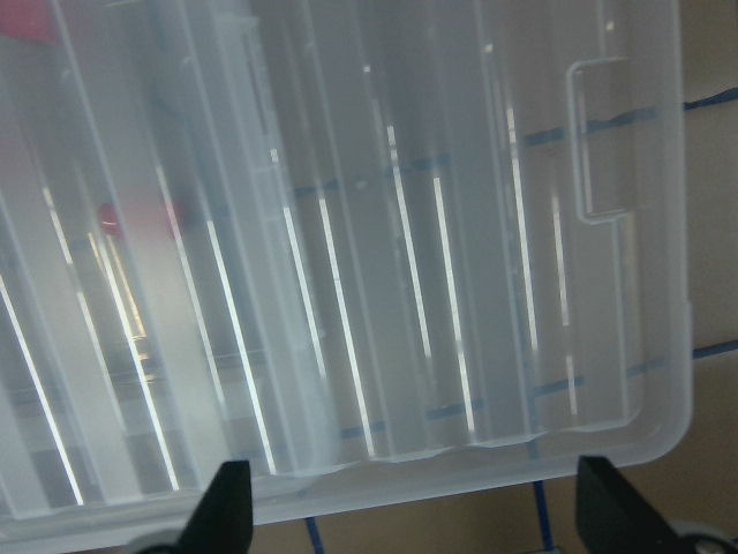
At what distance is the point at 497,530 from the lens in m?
0.566

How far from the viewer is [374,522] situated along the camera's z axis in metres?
0.556

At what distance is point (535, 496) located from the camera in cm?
55.8

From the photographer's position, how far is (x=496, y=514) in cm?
56.1

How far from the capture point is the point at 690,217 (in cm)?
49.1

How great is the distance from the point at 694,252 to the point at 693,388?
0.466 ft

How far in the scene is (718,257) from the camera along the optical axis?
50.2 centimetres

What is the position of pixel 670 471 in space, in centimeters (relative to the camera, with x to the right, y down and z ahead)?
(30.9, 20.8, 55.8)

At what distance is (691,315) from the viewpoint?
516mm

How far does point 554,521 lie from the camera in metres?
0.567

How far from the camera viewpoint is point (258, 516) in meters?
0.350

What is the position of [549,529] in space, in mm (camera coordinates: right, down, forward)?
(185, 273, 569)

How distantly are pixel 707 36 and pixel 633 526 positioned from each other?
48.1 cm

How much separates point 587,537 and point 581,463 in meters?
0.018

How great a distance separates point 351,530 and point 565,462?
29.8 cm

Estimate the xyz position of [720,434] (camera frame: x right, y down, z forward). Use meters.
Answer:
(0.357, 0.167, 0.550)
